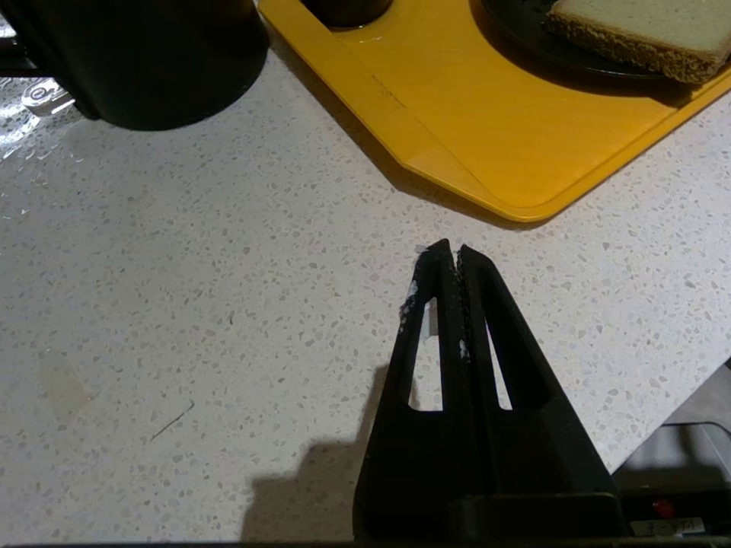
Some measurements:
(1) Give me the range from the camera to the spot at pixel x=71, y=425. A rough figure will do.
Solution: 27 centimetres, roughly.
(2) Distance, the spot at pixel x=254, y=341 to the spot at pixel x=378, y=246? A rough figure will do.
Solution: Approximately 9 centimetres.
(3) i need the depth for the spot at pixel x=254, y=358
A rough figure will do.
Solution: About 27 centimetres.
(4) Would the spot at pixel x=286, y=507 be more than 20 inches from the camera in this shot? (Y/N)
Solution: N
